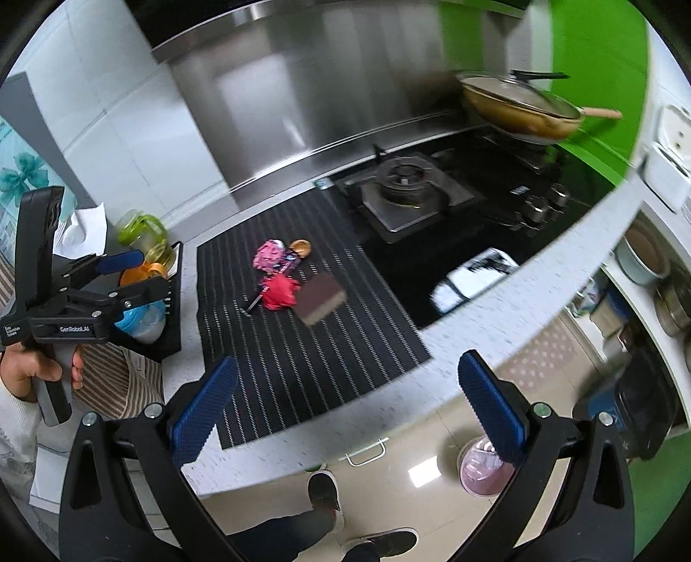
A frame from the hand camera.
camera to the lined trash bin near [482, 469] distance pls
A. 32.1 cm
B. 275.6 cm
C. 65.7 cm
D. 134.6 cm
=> C. 65.7 cm
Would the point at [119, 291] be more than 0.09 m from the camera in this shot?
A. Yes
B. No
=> A. Yes
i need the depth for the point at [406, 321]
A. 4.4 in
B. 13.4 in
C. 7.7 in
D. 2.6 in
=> B. 13.4 in
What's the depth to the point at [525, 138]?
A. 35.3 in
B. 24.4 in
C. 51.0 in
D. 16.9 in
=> D. 16.9 in
